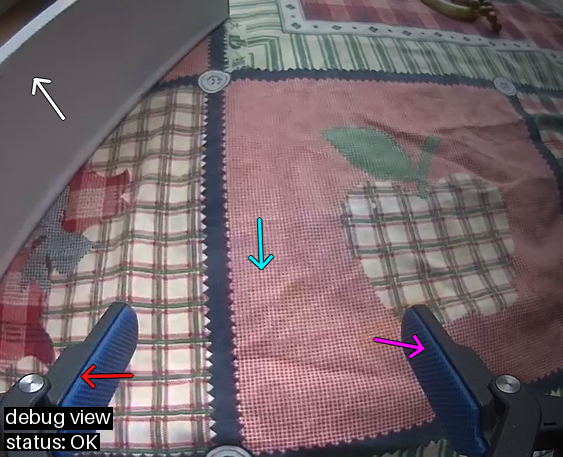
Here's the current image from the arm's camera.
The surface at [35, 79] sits 14.0 cm from the camera.
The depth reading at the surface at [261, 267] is 18.7 cm.
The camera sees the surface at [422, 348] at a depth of 9.9 cm.
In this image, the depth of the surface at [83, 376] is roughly 7.4 cm.
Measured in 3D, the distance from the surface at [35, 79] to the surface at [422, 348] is 20.1 cm.
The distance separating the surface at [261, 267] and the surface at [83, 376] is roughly 12.0 cm.
